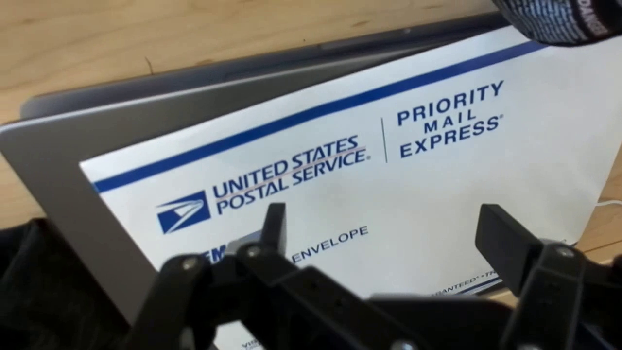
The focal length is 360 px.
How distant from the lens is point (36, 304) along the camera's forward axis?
0.658 feet

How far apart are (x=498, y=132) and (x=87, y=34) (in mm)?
227

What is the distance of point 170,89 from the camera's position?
0.513 ft

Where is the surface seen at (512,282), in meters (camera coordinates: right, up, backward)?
(0.074, -0.039, -0.132)

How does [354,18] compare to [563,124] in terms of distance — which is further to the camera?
[563,124]

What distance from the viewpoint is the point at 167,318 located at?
0.09m

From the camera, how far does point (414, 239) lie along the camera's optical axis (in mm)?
249

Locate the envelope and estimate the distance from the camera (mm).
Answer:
(418, 195), 224 mm

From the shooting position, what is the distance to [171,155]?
0.17 metres

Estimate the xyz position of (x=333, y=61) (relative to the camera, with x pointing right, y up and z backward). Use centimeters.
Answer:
(0.9, 5.3, -16.5)

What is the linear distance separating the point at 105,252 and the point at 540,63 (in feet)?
0.82

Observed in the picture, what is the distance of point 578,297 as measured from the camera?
0.289 feet

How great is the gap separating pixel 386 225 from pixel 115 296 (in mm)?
168

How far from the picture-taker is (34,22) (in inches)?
6.62

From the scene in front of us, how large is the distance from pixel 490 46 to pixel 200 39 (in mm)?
148

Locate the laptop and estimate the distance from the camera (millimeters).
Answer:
(75,201), 166 millimeters

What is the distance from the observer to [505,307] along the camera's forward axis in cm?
9.4

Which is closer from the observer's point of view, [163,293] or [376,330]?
[376,330]
